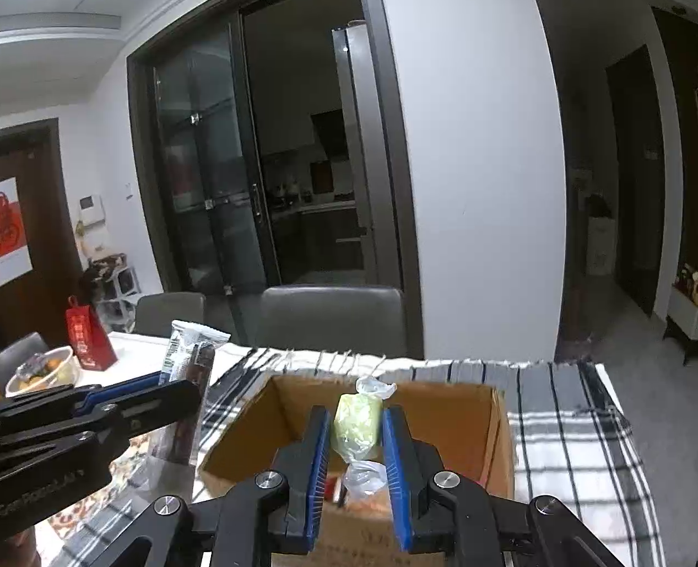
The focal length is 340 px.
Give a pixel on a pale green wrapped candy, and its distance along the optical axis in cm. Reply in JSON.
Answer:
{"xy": [355, 426], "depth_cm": 11.2}

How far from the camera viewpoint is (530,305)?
122.9 cm

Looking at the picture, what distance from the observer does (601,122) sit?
89.96 inches

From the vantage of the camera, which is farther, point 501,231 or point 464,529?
point 501,231

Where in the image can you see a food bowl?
[42,371]

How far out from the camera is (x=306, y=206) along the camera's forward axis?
3.616 meters

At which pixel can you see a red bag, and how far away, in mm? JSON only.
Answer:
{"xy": [90, 341], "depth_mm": 714}

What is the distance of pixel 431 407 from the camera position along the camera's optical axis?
0.296m

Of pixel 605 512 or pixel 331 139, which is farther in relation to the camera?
pixel 331 139

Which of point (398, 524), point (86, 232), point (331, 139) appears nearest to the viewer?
point (398, 524)

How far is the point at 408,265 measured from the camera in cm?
136.4

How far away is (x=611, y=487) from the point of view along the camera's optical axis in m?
0.251

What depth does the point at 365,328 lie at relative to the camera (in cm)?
69.1

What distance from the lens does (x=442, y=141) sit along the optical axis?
114.4 centimetres

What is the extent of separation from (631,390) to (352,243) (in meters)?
2.846

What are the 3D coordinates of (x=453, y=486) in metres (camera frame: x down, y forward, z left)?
(0.048, 0.069, -0.025)

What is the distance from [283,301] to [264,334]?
9.0 centimetres

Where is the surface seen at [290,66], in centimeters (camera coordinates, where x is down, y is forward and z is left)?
(-242.5, 318.4, 65.3)

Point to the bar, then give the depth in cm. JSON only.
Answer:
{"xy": [191, 378], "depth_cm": 15.1}

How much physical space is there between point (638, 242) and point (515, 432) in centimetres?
280.4

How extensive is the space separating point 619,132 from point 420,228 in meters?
2.596
